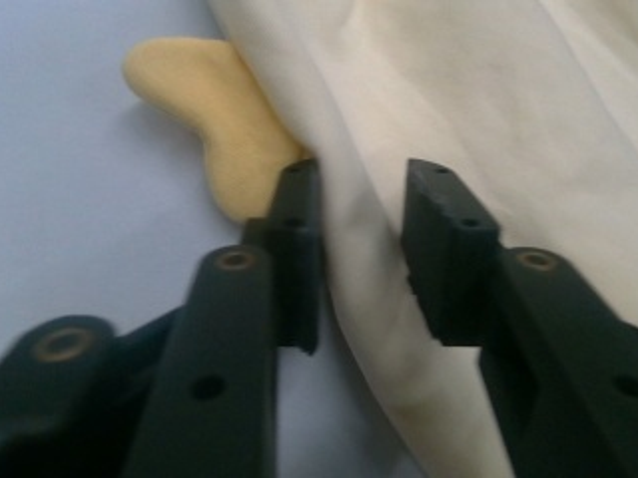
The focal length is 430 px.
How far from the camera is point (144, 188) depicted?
4.13 inches

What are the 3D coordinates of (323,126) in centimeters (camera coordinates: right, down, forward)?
(0.1, -2.4, 9.3)

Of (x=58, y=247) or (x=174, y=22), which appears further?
(x=174, y=22)

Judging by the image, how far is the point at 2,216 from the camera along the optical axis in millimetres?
96

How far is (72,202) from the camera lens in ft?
0.330

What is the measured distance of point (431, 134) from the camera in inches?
4.35

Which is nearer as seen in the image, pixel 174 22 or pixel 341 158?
pixel 341 158

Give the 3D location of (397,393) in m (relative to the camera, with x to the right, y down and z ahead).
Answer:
(0.016, 0.031, 0.087)

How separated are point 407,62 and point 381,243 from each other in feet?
0.180

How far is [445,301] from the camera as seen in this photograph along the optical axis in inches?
2.78

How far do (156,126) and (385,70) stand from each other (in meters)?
0.061

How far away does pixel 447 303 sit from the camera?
71 mm

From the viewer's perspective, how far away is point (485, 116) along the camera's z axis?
0.112m

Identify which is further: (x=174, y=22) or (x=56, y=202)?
(x=174, y=22)

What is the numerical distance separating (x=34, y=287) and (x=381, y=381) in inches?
2.98

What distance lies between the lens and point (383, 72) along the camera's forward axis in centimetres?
11.3

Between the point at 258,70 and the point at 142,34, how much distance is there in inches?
1.78
